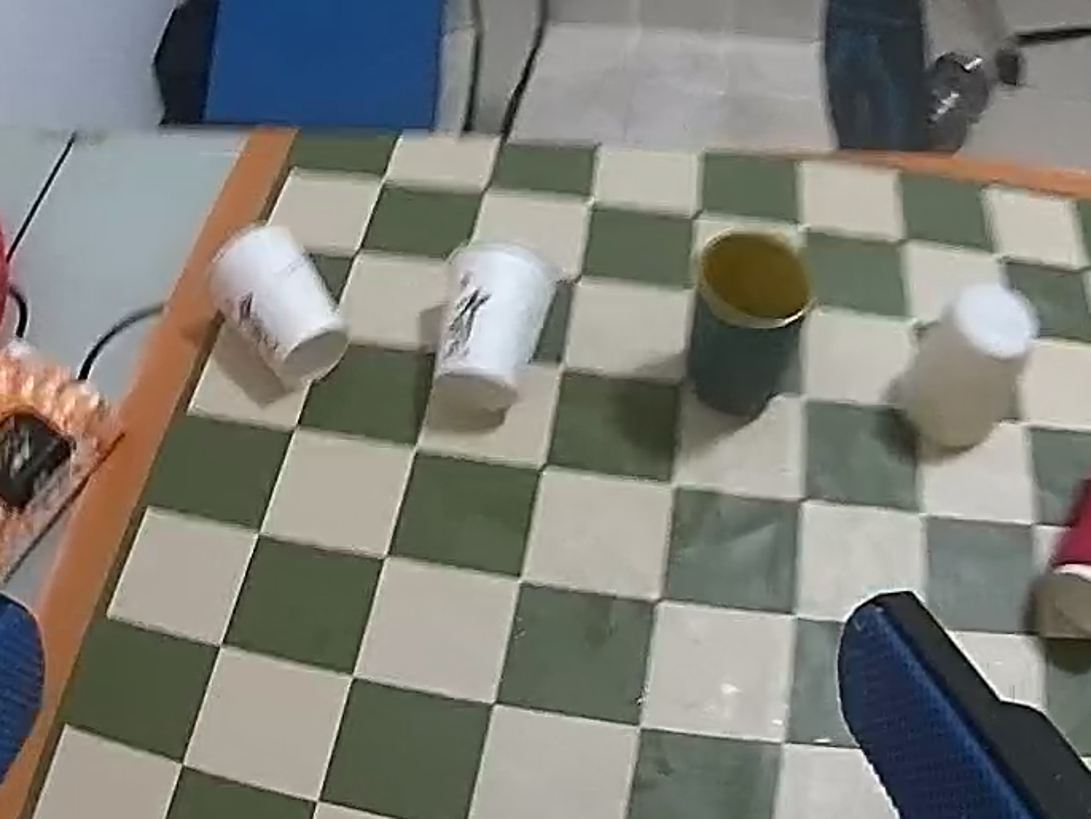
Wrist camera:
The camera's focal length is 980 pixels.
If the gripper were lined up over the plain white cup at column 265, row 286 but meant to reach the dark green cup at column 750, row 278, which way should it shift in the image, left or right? Right.
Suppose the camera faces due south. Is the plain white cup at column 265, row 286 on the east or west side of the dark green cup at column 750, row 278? East.
